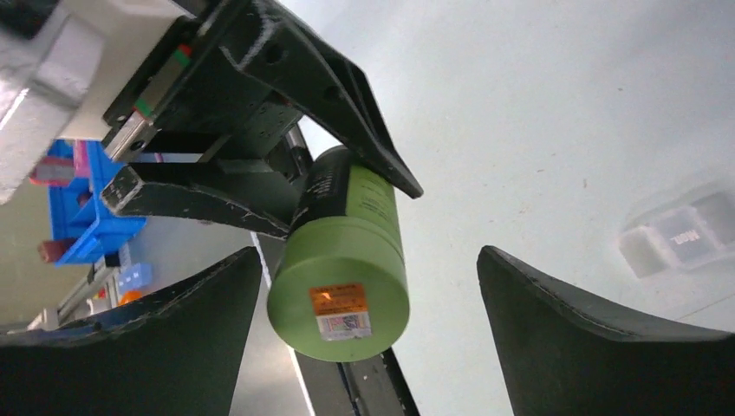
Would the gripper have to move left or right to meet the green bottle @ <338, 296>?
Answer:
Should be left.
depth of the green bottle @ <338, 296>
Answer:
Around 0.124 m.
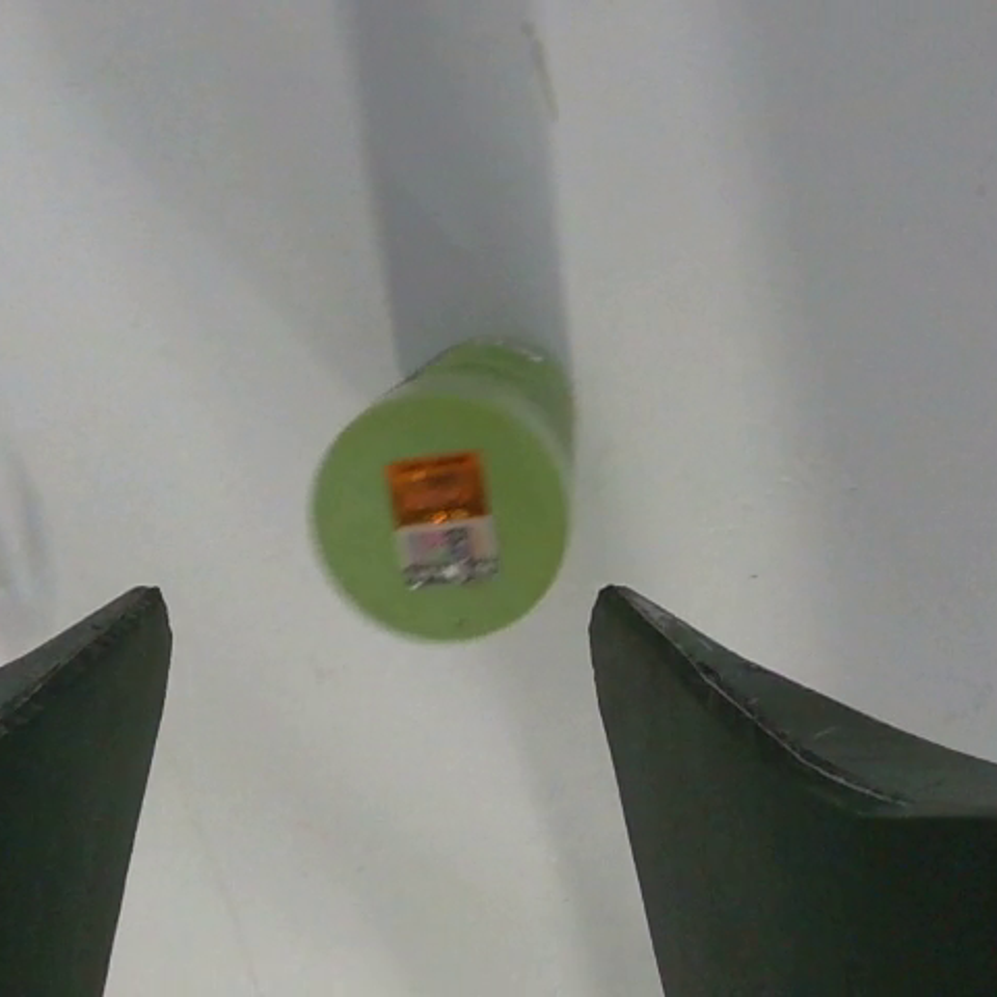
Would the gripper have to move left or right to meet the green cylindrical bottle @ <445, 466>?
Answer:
Should be right.
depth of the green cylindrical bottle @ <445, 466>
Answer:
Around 0.164 m.
